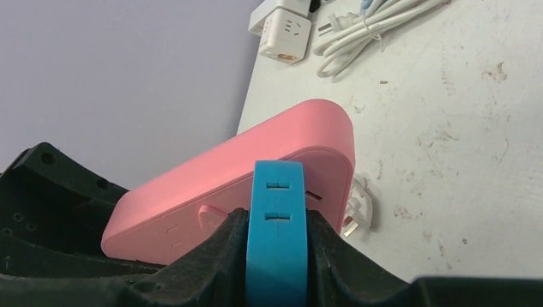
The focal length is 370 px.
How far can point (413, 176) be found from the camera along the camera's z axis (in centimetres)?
32.0

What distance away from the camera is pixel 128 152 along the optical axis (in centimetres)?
68.5

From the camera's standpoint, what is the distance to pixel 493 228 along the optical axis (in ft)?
0.809

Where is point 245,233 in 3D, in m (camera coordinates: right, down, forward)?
(-0.008, 0.026, 0.119)

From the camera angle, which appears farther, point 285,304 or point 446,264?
point 446,264

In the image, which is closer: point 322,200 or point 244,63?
point 322,200

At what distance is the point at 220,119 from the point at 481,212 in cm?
56.1

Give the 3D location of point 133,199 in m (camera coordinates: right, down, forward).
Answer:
(-0.070, 0.023, 0.189)

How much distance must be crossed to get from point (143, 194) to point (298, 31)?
412 millimetres

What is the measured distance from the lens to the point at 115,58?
65.9cm

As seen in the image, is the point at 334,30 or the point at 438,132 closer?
the point at 438,132

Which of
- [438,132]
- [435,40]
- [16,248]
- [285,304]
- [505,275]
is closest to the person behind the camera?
[285,304]

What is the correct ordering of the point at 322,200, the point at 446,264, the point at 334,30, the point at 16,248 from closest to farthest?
1. the point at 322,200
2. the point at 16,248
3. the point at 446,264
4. the point at 334,30

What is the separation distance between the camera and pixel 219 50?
0.730 metres

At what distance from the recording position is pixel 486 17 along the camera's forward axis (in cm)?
29.2

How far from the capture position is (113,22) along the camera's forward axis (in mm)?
650

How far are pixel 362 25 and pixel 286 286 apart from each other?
1.135 ft

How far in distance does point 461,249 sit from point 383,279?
225mm

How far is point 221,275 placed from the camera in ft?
0.263

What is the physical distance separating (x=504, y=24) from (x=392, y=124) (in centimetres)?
12.3

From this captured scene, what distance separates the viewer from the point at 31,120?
61.8cm

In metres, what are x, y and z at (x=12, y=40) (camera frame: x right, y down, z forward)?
(-0.403, -0.175, 0.596)

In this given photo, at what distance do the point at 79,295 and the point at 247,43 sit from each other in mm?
755
